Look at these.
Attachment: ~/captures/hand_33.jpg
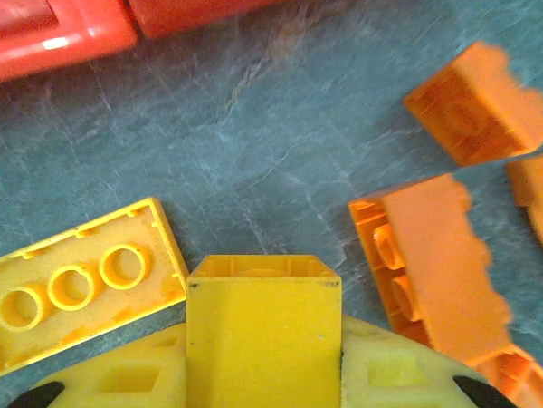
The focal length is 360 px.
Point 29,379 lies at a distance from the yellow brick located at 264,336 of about 9.3cm.
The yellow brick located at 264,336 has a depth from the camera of 7.0cm.
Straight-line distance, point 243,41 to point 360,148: 5.4cm.
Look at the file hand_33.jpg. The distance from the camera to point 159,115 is 11.7cm.
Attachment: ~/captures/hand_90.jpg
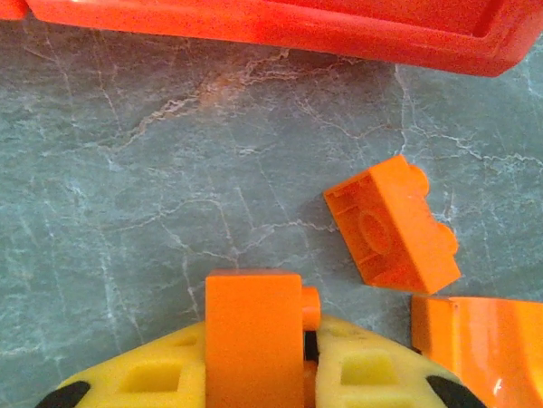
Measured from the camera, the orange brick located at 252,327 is 6.9cm away.
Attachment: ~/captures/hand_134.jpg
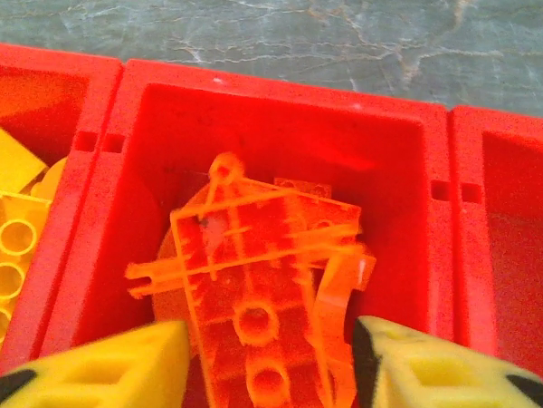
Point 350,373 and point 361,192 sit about 8.2cm from each other.
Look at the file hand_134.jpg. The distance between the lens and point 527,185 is 16.1cm.
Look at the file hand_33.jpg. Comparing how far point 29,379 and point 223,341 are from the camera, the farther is point 29,379.
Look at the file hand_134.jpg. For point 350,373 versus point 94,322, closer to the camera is point 94,322.
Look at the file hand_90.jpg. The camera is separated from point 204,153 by 10.5cm.
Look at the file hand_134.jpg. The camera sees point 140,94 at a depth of 12.3cm.
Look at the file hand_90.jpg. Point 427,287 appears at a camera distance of 8.0cm.
